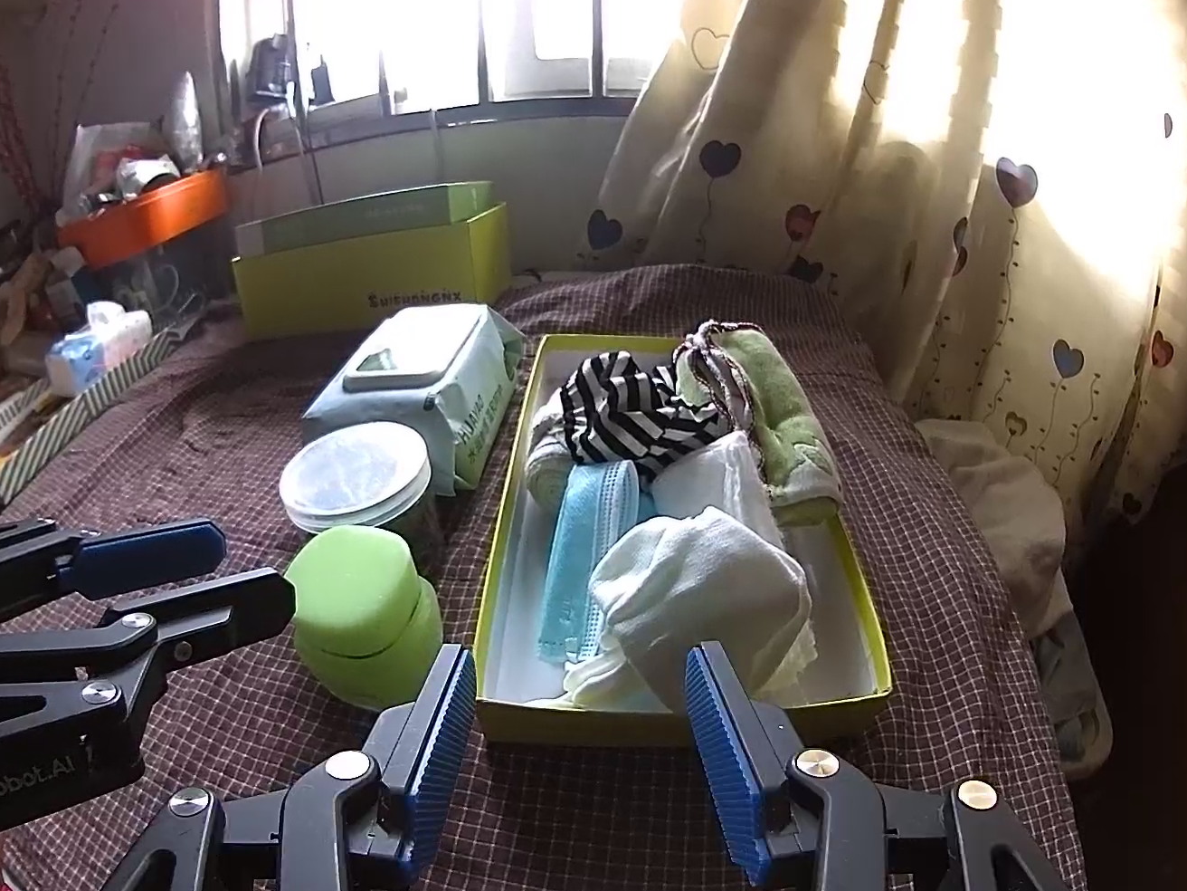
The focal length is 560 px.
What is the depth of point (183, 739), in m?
0.186
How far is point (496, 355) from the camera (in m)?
0.347
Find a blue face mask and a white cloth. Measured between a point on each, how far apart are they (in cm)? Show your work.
Blue face mask: pixel (601, 500), depth ≈ 22.3 cm
White cloth: pixel (676, 586), depth ≈ 16.2 cm
Gap in the image plane ≈ 3.3 cm
Depth gap = 22.3 - 16.2 = 6.1 cm
Total distance = √(gap in the image plane² + depth gap²) = √(3.3² + 6.1²) = 6.9 cm
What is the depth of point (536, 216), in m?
0.625
